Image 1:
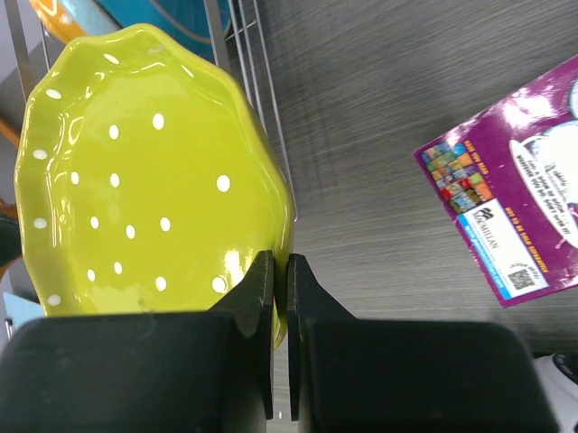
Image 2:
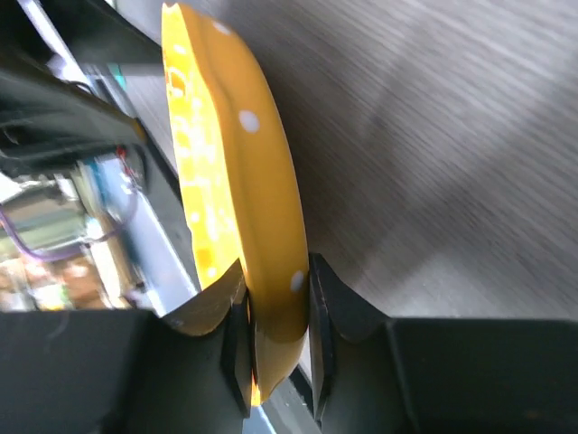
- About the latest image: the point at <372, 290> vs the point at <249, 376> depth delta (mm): 47
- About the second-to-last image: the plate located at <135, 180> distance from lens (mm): 183
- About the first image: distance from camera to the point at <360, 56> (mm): 305
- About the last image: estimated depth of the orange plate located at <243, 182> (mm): 100
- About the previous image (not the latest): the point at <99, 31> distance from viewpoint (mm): 233
